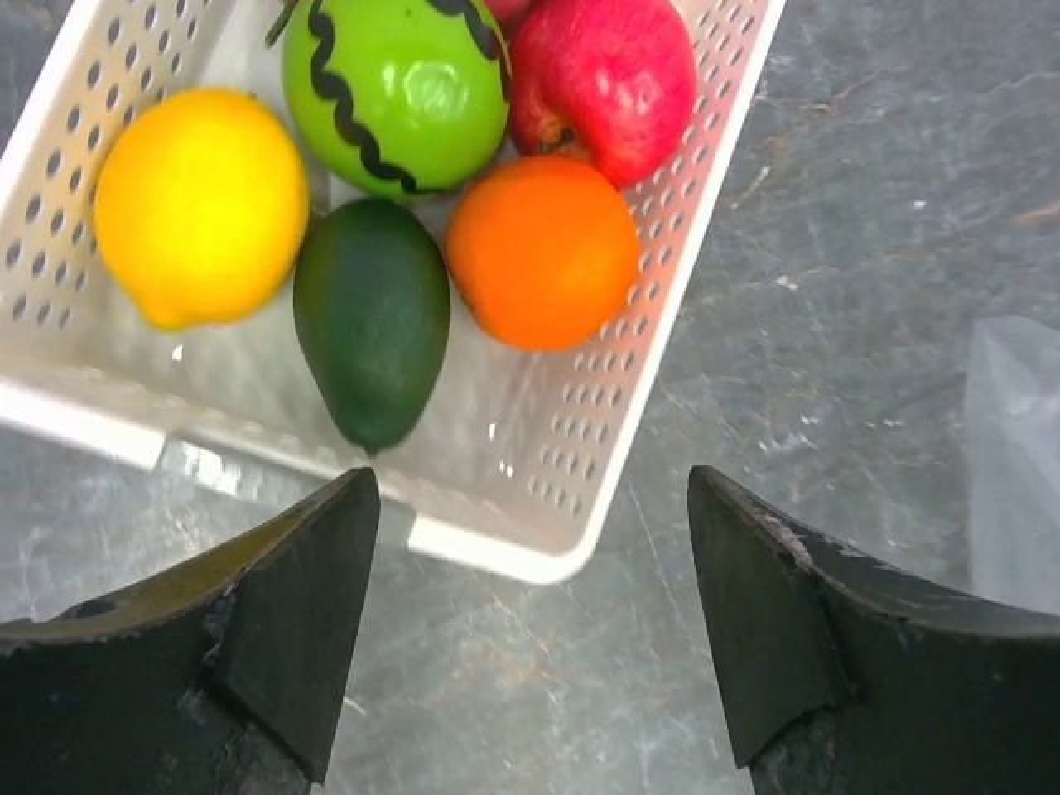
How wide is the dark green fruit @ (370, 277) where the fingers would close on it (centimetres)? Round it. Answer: 6
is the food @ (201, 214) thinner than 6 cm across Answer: No.
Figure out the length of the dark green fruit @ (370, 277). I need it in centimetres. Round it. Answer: 10
